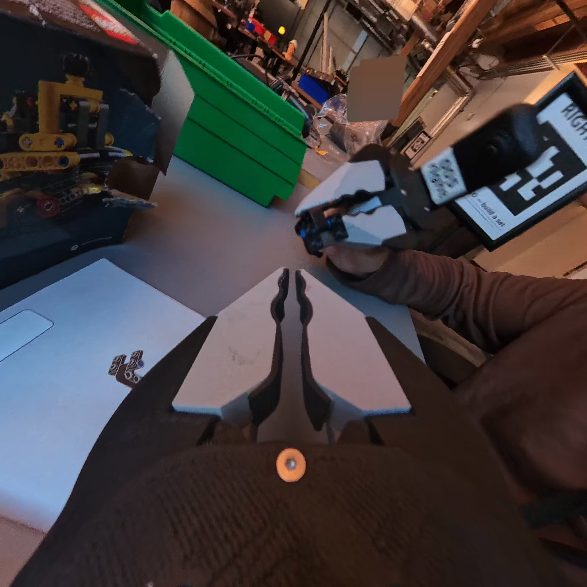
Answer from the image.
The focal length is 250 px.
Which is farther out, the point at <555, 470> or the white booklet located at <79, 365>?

The point at <555, 470>

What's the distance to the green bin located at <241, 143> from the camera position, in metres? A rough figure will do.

0.30 m

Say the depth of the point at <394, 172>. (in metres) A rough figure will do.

0.20 m

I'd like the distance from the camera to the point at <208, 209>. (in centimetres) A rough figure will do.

28 cm

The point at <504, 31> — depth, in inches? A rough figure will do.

153 in

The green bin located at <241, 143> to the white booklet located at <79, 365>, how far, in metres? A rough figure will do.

0.28 m

